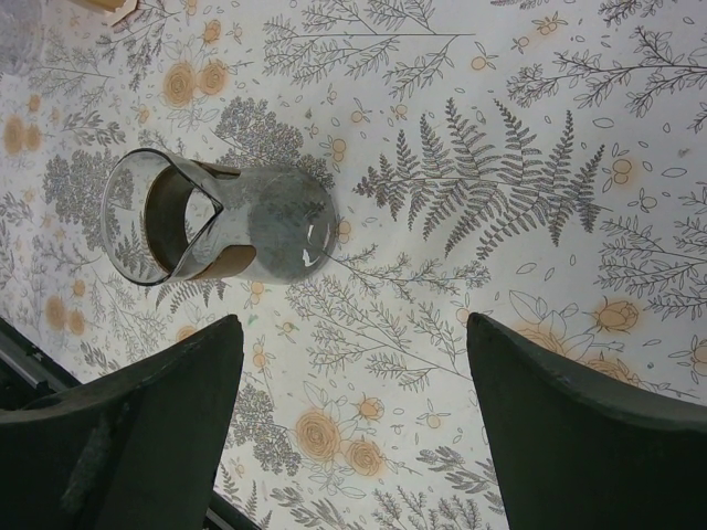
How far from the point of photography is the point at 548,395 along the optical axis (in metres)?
0.085

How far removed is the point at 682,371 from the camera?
0.759ft

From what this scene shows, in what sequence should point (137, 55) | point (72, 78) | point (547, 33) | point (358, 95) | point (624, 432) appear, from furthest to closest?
1. point (72, 78)
2. point (137, 55)
3. point (358, 95)
4. point (547, 33)
5. point (624, 432)

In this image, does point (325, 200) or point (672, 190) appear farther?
point (325, 200)

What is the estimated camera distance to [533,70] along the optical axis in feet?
0.842

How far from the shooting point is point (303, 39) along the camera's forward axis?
0.326 meters

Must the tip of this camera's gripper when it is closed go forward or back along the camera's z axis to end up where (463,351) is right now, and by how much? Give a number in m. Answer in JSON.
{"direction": "forward", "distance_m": 0.135}

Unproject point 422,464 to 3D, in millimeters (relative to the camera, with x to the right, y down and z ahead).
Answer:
(45, 136, 301)

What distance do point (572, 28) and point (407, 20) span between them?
104 millimetres

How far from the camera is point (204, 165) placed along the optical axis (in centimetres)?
24.5

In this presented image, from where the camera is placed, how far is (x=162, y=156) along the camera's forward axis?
0.215 meters

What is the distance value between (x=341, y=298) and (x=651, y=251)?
196mm

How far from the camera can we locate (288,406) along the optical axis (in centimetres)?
35.0

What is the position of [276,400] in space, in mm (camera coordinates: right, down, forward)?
(-67, 107, 355)

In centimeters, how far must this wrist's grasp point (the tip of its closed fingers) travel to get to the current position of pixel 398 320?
15.8

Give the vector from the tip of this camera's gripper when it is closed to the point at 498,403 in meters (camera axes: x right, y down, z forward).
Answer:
(0.039, 0.016, -0.034)

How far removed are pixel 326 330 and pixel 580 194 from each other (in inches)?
7.68

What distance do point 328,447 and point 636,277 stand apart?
0.243 m

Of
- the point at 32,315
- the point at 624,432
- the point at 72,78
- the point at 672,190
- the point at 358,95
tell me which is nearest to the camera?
the point at 624,432

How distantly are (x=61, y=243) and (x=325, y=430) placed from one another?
373 mm

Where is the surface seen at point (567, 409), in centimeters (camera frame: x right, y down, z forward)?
(3.8, 2.5, 7.7)

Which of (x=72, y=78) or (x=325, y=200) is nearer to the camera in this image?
(x=325, y=200)

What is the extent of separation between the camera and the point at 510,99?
26.3cm

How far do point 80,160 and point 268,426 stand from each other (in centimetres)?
34.6

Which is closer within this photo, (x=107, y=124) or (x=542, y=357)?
(x=542, y=357)

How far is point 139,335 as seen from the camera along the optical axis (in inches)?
16.81

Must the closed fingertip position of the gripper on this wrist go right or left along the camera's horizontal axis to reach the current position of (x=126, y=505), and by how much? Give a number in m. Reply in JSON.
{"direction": "left", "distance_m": 0.038}
